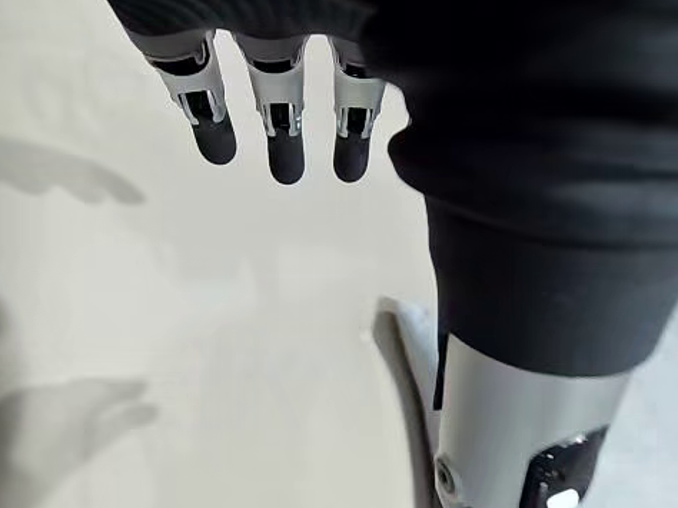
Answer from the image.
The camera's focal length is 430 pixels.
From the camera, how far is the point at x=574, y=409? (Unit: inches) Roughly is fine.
Relative to the camera, the point at x=574, y=409 sits at a depth of 3 inches.
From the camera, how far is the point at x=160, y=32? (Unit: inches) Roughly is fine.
Relative to the camera, the point at x=160, y=32 sits at a depth of 4 inches.
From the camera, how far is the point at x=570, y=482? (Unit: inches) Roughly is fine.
Relative to the camera, the point at x=570, y=482 sits at a depth of 3 inches.
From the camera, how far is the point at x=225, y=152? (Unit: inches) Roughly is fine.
Relative to the camera, the point at x=225, y=152 sits at a depth of 7 inches.
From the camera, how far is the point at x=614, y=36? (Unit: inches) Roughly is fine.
Relative to the camera, the point at x=614, y=36 sits at a depth of 2 inches.
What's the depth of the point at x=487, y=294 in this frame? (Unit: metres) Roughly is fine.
Along the camera's viewing axis, the point at x=487, y=294 is 0.07 metres out.
